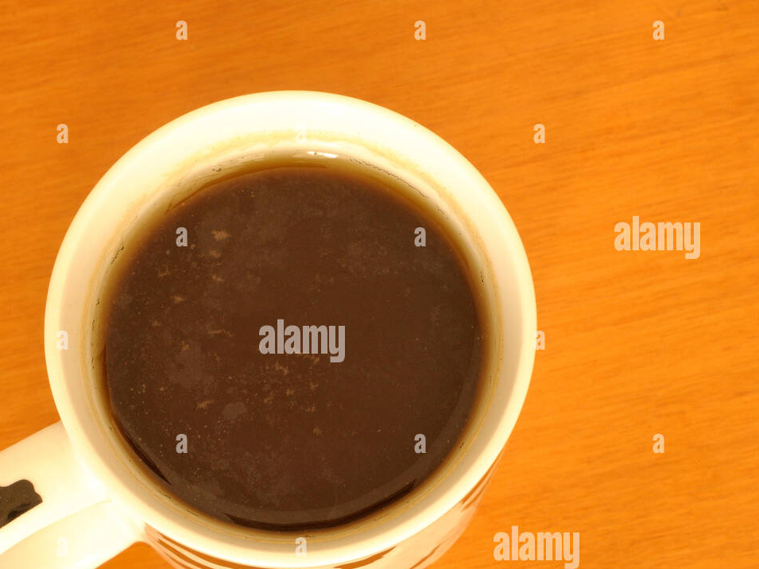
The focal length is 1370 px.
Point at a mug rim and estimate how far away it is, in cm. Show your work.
Location: (246, 540)
Opposite edges: (48, 358), (532, 321)
Size in pixels = √((532 − 48)² + (358 − 321)²) = 485 px
True size ≈ 8.0 cm
Distance = focal length × true size / size in pixels = 1370 × 8.0 / 485 = 22.6 cm
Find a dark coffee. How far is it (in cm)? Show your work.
Location: (294, 346)
Opposite edges: (105, 371), (483, 321)
Size in pixels = √((483 − 105)² + (371 − 321)²) = 381 px
True size ≈ 7.0 cm
Distance = focal length × true size / size in pixels = 1370 × 7.0 / 381 = 25.2 cm
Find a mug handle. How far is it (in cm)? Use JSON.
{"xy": [11, 532], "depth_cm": 22.6}
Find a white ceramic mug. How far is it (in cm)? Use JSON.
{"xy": [109, 489], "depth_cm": 22.3}
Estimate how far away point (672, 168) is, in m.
0.308
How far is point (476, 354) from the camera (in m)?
0.249
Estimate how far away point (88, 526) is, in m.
0.250
